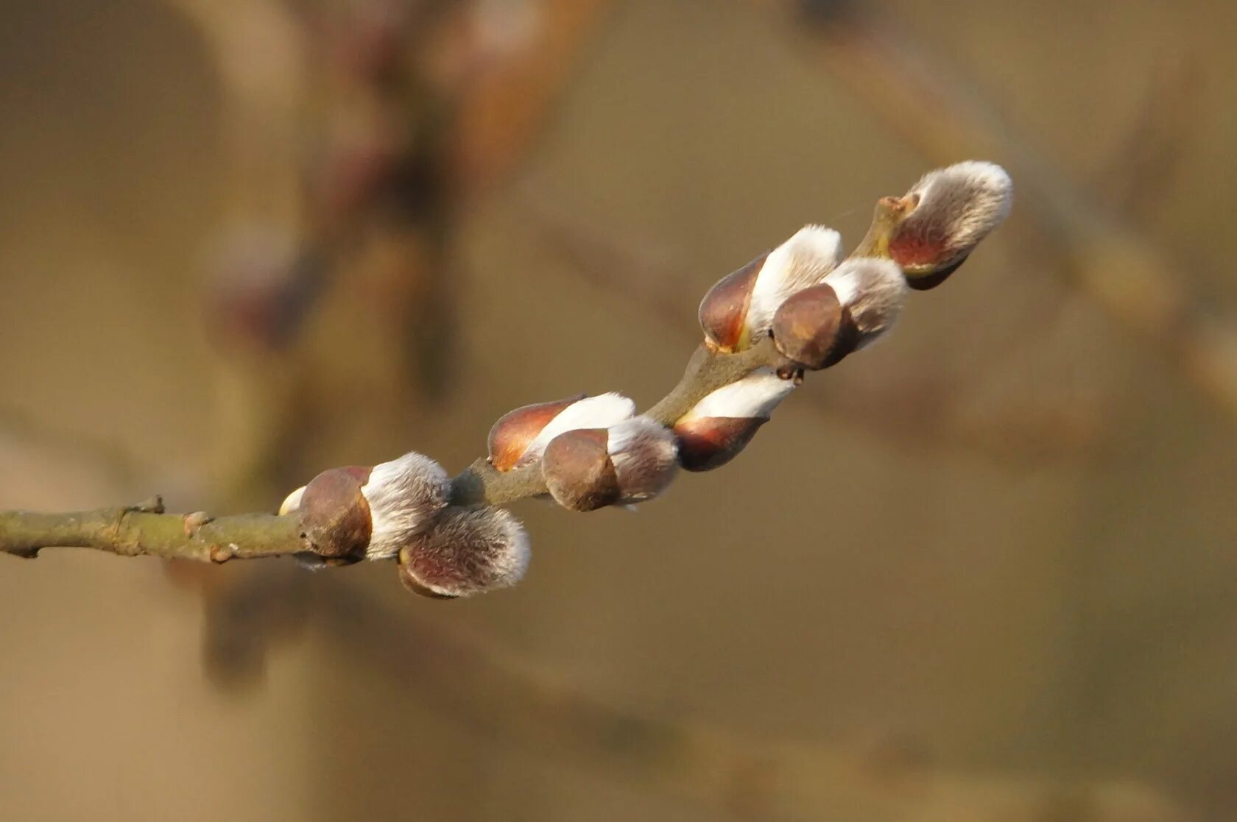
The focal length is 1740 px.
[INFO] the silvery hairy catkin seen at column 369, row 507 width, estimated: 0.007 meters
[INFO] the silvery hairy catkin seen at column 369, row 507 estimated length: 0.012 meters
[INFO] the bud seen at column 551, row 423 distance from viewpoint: 0.130 meters
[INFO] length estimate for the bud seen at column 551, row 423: 0.011 meters
